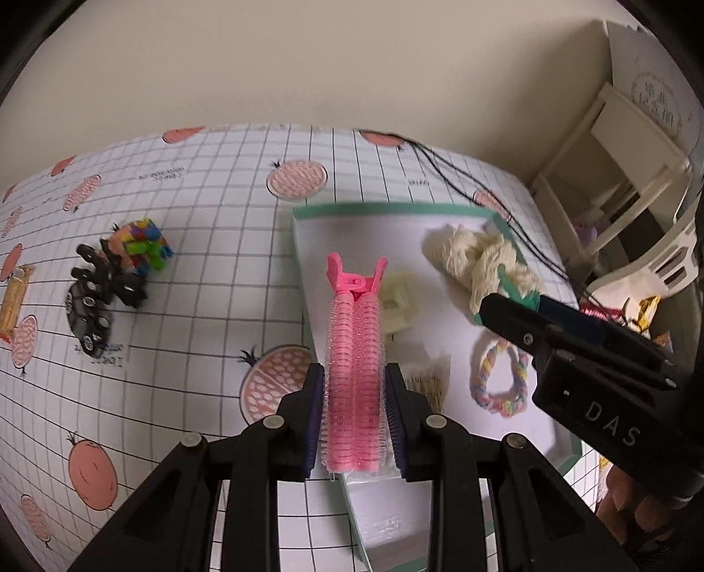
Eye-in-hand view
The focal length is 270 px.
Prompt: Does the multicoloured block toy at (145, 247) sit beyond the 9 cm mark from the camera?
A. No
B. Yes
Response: B.

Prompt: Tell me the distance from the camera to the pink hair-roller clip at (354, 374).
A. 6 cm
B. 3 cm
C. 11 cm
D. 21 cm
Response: C.

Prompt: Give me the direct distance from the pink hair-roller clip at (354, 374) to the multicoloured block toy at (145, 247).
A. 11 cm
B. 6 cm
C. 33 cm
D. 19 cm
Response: D.

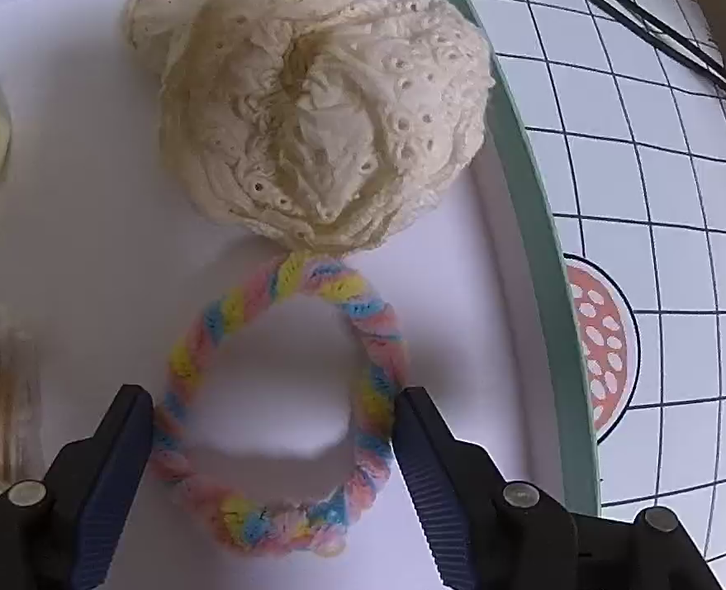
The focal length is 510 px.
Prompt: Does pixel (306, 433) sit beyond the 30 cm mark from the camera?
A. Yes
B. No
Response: B.

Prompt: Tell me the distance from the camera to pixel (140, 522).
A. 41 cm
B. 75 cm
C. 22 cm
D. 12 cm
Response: D.

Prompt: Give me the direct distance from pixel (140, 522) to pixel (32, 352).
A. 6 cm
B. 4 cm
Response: A.

